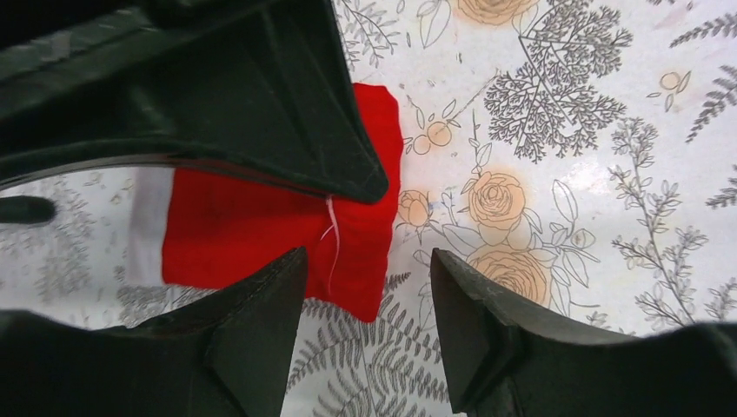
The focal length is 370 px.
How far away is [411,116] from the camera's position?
0.19m

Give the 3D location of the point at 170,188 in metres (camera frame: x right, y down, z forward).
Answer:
(-0.112, -0.013, 0.209)

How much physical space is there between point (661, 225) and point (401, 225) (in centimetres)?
11.5

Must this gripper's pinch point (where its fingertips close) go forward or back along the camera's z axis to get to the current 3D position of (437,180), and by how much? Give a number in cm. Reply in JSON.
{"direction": "forward", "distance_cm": 3.6}

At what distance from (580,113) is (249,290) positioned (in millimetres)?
162

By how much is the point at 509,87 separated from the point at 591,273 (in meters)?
0.09

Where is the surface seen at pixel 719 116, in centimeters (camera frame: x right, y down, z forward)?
(14.9, -4.1, 15.8)

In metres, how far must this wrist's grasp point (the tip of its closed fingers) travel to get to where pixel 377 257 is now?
0.01

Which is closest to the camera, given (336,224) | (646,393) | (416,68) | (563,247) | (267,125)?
(646,393)

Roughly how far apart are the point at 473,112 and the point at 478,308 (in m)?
0.12

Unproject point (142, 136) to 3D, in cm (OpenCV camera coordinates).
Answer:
(-5.2, -1.7, 8.4)

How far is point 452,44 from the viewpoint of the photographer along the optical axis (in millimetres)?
186

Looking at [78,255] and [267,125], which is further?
[78,255]

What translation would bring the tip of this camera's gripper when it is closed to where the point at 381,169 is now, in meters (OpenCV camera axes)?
(0.007, -0.036, 0.001)

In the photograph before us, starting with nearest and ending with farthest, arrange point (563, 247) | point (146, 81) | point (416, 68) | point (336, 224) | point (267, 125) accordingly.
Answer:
point (146, 81) → point (267, 125) → point (336, 224) → point (563, 247) → point (416, 68)

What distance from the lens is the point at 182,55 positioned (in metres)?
0.09

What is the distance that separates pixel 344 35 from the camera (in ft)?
0.66

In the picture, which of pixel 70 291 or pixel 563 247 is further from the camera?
pixel 70 291

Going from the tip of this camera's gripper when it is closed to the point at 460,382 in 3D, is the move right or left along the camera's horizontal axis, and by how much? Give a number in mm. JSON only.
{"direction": "right", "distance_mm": 27}

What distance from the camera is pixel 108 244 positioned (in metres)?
0.23

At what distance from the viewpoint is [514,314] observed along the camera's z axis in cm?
8.2

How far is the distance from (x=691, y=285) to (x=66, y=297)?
0.34 metres

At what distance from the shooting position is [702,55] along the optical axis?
160 mm

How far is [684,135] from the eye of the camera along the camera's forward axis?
16.1cm

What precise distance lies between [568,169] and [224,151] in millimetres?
149

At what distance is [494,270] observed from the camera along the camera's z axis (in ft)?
0.58

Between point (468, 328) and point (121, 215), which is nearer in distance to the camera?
point (468, 328)
